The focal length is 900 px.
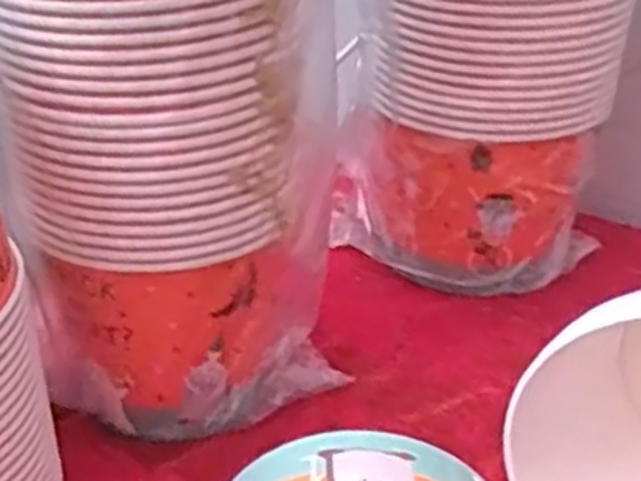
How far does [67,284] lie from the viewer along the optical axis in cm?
50.3

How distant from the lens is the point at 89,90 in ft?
1.403

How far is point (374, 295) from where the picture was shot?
72.1cm

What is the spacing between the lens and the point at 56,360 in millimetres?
541

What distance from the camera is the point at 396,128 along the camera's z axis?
0.656m

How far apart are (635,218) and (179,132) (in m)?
0.446

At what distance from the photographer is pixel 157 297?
49.5cm

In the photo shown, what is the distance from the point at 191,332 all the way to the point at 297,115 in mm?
134

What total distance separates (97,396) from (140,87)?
0.688 feet

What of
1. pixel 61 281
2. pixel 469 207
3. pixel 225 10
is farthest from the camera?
pixel 469 207

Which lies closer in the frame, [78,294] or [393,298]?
[78,294]

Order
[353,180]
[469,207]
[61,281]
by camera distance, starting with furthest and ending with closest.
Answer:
[353,180] → [469,207] → [61,281]

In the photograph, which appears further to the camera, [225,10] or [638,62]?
[638,62]

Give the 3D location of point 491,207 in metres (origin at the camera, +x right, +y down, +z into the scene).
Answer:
(0.118, -0.023, 0.667)

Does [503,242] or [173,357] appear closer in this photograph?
[173,357]

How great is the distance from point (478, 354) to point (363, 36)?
0.248 m

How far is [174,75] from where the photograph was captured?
1.412ft

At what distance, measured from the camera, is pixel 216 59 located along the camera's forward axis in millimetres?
436

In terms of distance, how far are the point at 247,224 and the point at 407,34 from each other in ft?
0.678

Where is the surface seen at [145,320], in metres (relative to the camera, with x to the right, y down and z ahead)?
(-0.099, 0.045, 0.501)

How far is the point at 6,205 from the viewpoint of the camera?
0.485 metres

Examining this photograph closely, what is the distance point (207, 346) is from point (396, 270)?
25.6 cm

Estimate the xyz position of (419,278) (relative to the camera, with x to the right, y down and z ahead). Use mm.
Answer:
(76, 30, 726)
